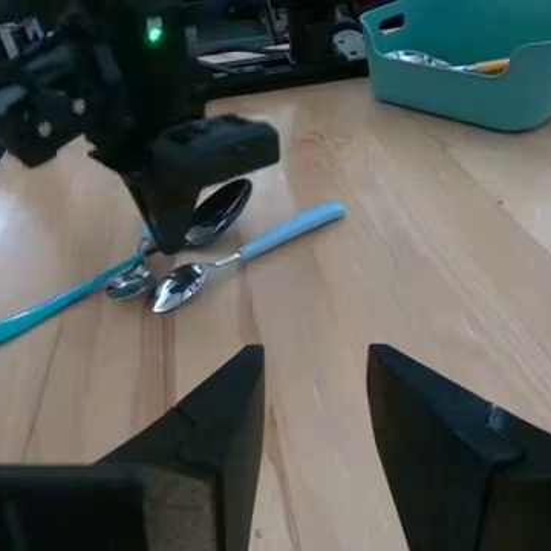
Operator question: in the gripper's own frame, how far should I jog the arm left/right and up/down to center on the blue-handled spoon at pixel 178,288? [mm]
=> 66 millimetres left and 58 millimetres down
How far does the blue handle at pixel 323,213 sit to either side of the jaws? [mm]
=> 28 millimetres right
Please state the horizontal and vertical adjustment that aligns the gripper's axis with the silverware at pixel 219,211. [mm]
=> 45 millimetres left and 23 millimetres down
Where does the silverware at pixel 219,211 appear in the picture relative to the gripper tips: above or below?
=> above
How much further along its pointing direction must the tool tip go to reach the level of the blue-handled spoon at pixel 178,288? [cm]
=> about 18.7 centimetres
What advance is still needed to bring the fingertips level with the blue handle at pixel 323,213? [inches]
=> about 9.8 inches
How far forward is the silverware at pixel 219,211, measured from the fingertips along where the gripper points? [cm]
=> about 24.4 centimetres
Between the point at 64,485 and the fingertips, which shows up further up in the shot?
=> the fingertips
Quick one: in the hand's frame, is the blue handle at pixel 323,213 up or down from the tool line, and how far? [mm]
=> 26 millimetres down
